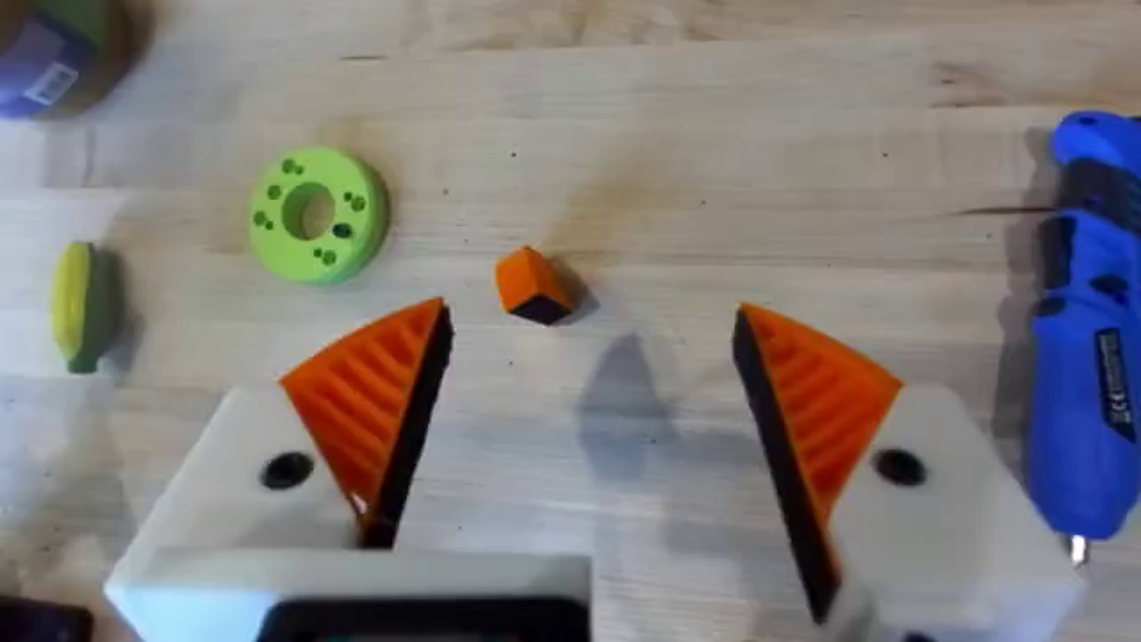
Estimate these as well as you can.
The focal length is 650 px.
Can u tell how long the yellow vegetable located at column 77, row 304 is
Report lengths in centimeters.
Answer: 8.8 cm
